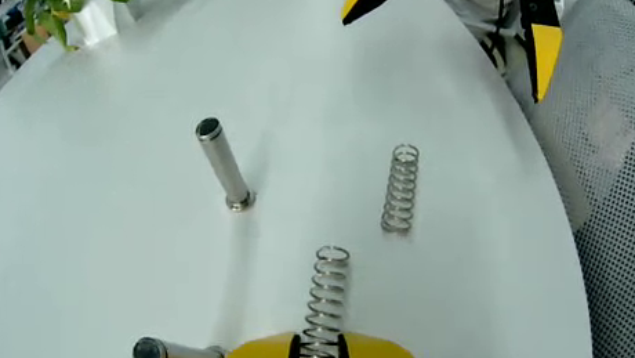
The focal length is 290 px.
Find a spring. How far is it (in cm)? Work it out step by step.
Pixel: (325, 314)
Endpoints: (309, 299), (344, 305)
Span in pixels = √((344 - 309)² + (305 - 299)²) = 36 px
True span ≈ 1.7 cm
Depth = focal length × true span / span in pixels = 290 × 1.7 / 36 = 13.7 cm
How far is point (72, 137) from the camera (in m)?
0.22
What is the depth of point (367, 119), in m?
0.19
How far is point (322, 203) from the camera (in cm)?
15.8
